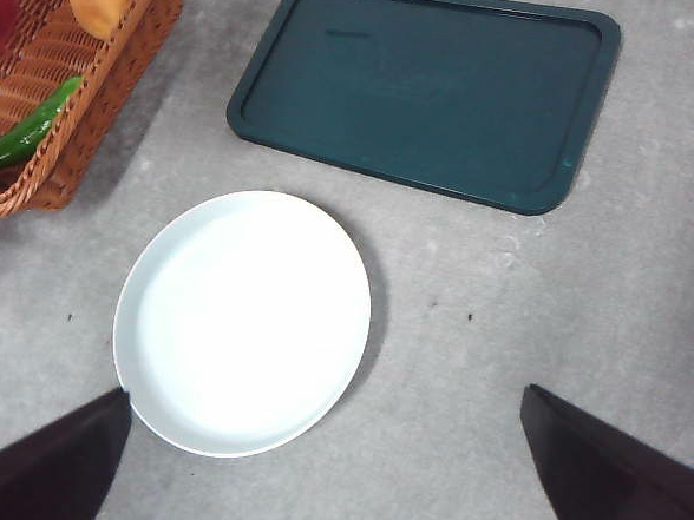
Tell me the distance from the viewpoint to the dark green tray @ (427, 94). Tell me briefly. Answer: The dark green tray @ (427, 94) lies at roughly 40.5 cm from the camera.
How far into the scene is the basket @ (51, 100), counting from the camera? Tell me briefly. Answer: The basket @ (51, 100) sits 42.1 cm from the camera.
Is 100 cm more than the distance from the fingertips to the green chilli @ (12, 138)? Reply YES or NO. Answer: YES.
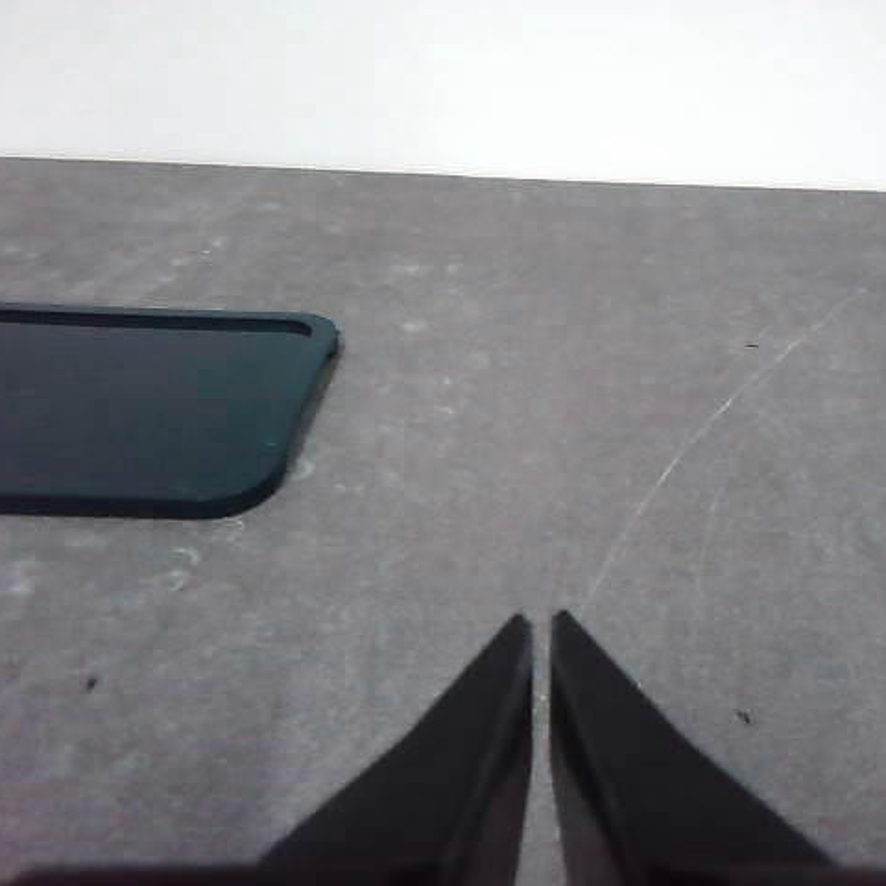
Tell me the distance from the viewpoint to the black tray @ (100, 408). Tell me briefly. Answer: The black tray @ (100, 408) lies at roughly 37.4 cm from the camera.
